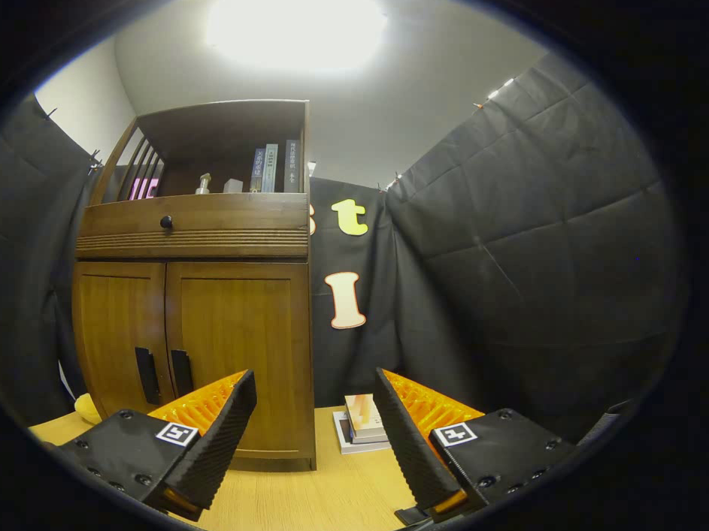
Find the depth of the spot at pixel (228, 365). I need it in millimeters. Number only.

360

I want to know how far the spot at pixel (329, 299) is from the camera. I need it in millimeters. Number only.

1202

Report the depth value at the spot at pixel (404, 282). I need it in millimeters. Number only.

1183

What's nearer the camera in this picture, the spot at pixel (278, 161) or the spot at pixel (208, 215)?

spot at pixel (208, 215)

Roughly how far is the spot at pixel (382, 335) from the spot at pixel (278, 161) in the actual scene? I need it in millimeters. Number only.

1022

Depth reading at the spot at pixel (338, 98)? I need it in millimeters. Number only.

1341

